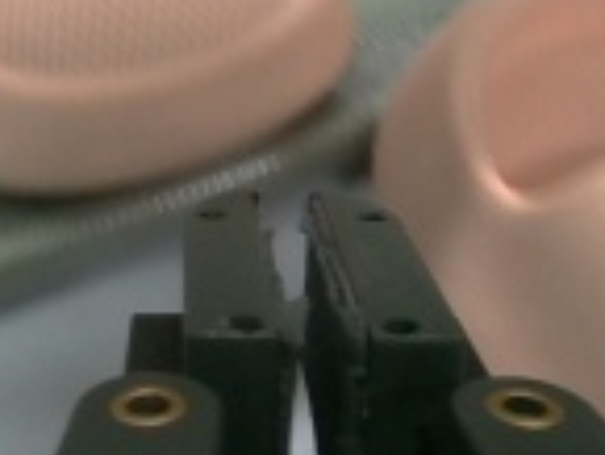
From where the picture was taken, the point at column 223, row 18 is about 14.0 cm away.
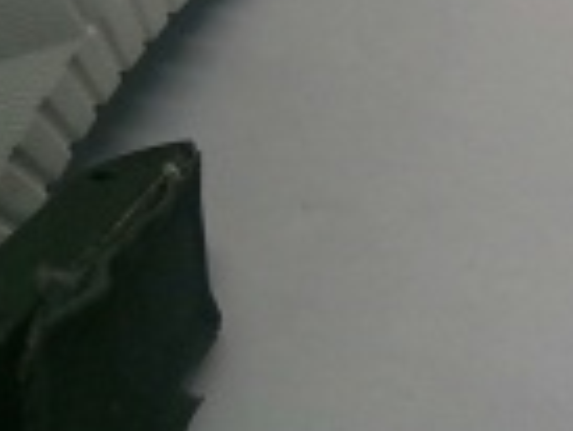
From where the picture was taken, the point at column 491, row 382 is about 10.0 cm away.
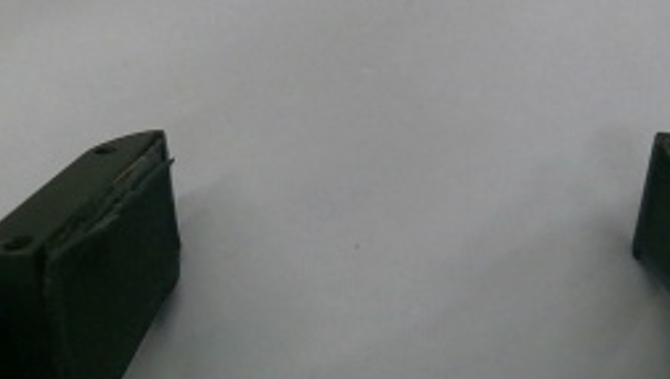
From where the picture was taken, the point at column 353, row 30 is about 12.4 cm away.
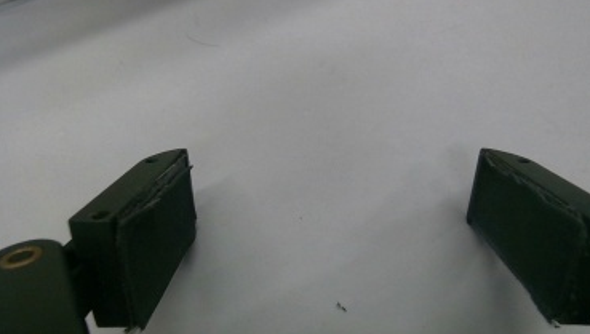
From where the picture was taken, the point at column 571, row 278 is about 5.9 cm away.
